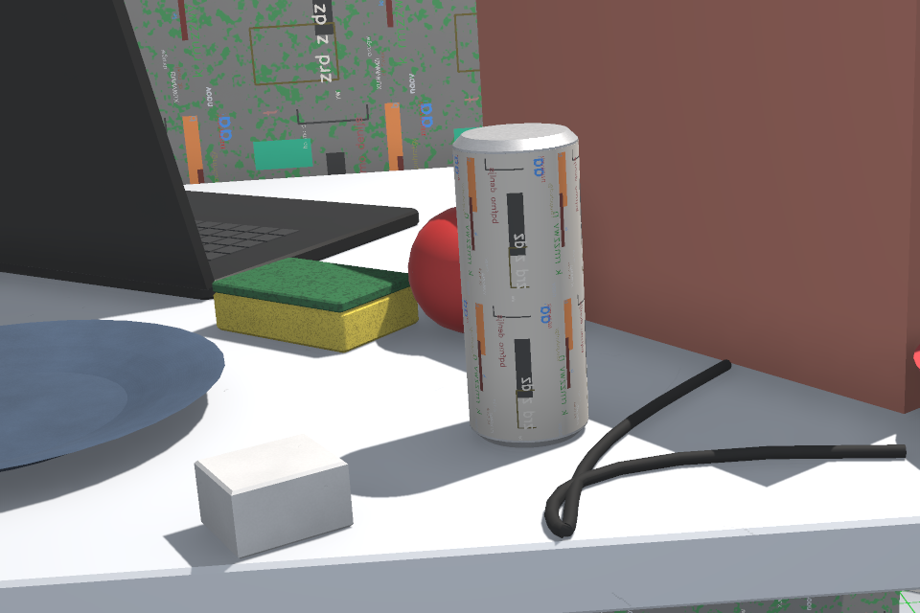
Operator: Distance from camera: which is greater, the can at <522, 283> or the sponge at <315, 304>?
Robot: the sponge
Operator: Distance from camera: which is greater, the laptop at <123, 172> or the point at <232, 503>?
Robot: the laptop at <123, 172>
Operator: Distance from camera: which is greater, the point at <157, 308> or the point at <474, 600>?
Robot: the point at <157, 308>
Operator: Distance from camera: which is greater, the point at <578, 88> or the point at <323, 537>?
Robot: the point at <578, 88>
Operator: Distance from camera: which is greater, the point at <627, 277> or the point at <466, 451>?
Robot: the point at <627, 277>
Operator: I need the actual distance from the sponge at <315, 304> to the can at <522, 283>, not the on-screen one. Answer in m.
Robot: 0.202 metres
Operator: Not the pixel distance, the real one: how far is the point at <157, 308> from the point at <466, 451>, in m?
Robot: 0.328 metres
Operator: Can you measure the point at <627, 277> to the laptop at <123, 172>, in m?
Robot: 0.324 metres
